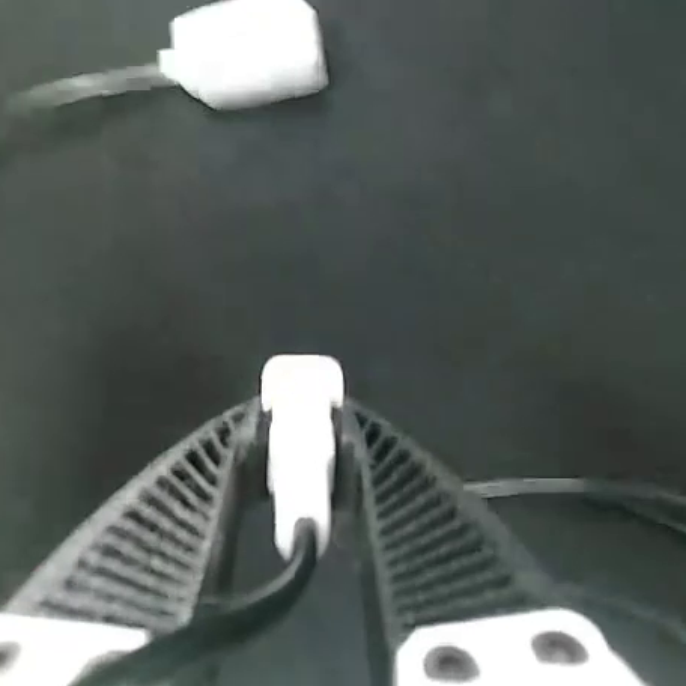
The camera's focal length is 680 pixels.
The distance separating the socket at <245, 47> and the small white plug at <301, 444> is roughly 19 cm.
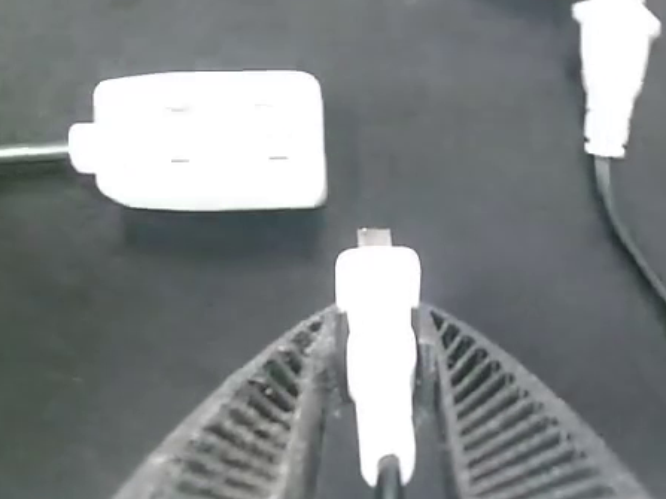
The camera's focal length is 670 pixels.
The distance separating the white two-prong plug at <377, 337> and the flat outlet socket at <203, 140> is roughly 7 cm.
